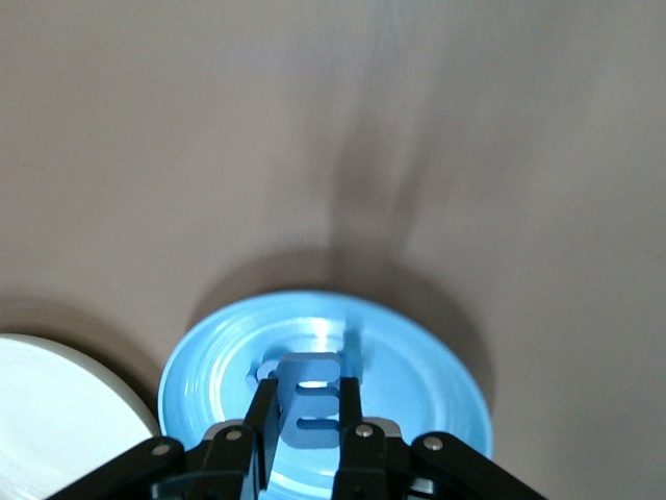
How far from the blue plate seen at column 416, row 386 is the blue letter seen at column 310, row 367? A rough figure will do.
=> About 4 inches.
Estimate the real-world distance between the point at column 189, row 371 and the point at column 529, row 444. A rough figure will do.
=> About 9 inches.
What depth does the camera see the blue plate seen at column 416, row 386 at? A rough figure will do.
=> About 9 inches.
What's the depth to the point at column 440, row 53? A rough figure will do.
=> About 7 inches.
